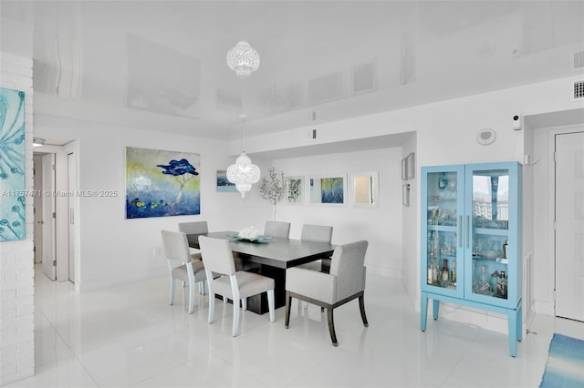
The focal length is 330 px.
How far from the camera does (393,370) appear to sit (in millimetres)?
2545

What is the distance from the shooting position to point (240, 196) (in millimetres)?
6594

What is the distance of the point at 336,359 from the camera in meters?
2.71

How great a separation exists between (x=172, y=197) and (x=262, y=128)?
1.90m

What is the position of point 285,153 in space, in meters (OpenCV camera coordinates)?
(-0.13, -0.75, 6.05)

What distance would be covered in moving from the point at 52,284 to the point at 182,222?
2099mm

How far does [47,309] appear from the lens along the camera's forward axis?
3.88 meters

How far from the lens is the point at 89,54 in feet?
8.23

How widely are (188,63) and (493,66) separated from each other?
2.48 m

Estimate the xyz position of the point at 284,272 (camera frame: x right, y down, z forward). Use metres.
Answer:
(-0.09, 0.95, 3.93)

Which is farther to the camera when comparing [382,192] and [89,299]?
[382,192]

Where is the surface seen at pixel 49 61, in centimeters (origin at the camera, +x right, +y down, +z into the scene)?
(-194, -106, 262)

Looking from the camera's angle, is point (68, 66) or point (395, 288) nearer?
point (68, 66)

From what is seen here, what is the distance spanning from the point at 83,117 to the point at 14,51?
2230mm

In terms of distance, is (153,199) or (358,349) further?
(153,199)

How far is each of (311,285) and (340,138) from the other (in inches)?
89.4

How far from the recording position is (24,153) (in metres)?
2.43

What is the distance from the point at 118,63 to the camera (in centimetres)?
268

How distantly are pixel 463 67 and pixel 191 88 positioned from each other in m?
2.49

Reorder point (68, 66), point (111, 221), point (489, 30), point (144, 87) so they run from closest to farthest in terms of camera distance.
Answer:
point (489, 30)
point (68, 66)
point (144, 87)
point (111, 221)

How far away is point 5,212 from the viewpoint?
7.75ft

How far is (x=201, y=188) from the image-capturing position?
19.4 ft

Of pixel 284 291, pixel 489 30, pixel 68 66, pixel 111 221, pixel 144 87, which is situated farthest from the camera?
pixel 111 221
